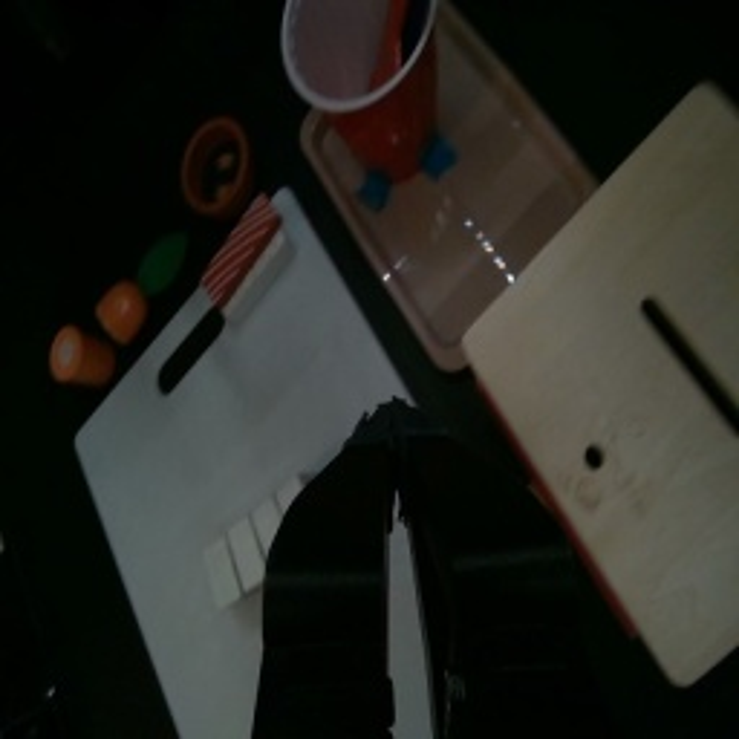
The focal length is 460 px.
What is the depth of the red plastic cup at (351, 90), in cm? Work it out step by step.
Physical size ~ 9.1 cm
Opposite edges: (295, 90), (434, 90)
Size in pixels = 434 - 295 = 139 px
Distance = focal length * physical size / size in pixels = 460 * 9.1 / 139 = 30.1 cm
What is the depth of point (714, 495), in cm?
19.2
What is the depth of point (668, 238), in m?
0.208
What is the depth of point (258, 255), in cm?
37.0
